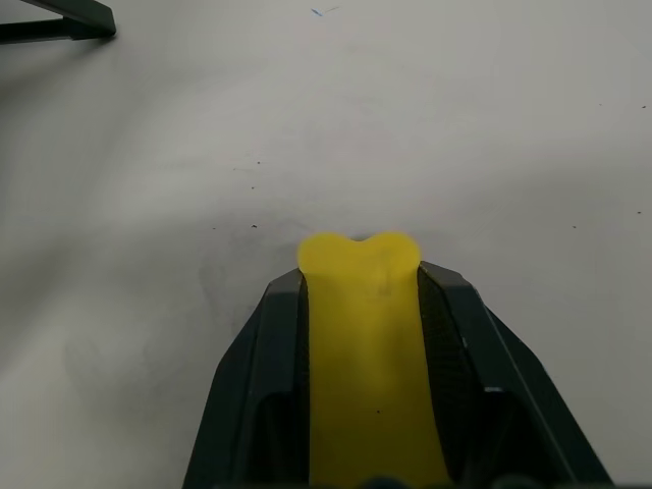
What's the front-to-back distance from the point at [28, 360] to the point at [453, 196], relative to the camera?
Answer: It's 2.3 centimetres farther away.
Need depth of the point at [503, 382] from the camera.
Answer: Maybe 6.1 centimetres.
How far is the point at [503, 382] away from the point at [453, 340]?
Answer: About 1.0 centimetres, straight-line.
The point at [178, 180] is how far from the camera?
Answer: Estimated at 12.3 centimetres.
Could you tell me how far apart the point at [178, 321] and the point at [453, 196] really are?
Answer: Looks like 8.6 centimetres.
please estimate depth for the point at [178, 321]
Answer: Approximately 10.3 centimetres.
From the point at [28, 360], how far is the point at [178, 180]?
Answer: I get 6.1 centimetres.
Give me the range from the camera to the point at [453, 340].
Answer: Around 6.9 centimetres.
